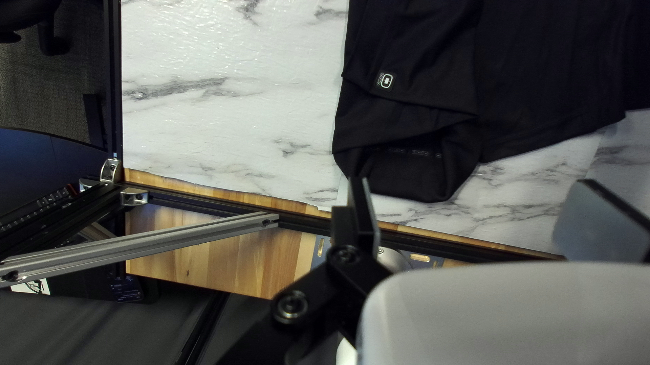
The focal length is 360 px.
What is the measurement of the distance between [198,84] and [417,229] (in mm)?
353

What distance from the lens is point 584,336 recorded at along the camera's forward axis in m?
0.06

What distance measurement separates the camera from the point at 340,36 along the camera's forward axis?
0.43 metres

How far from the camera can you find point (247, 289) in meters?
0.56

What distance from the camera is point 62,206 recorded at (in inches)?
16.48

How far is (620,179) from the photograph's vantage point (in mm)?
454

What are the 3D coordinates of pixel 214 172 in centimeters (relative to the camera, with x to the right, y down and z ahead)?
(-14.0, -1.7, 49.7)

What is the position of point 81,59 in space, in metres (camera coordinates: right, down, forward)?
(-0.891, -0.477, 1.362)

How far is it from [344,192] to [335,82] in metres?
0.15

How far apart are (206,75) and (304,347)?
1.397ft

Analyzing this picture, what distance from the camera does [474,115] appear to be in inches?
16.28

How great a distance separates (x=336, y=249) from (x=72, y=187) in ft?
2.65

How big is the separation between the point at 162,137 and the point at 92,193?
11.4 centimetres

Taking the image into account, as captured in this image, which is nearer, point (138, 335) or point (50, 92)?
point (138, 335)

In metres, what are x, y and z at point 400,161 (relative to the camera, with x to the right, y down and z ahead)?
(0.112, -0.031, 0.465)

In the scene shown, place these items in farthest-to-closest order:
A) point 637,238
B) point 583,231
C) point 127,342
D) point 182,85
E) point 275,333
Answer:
point 127,342, point 182,85, point 583,231, point 637,238, point 275,333

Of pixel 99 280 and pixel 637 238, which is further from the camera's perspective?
pixel 99 280

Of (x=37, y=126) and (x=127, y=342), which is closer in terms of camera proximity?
(x=127, y=342)

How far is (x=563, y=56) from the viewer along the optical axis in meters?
0.41

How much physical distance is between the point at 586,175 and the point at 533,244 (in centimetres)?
11.1

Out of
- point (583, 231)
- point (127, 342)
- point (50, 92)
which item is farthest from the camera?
point (50, 92)

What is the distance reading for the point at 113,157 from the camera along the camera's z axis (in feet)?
1.66

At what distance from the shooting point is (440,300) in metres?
0.07
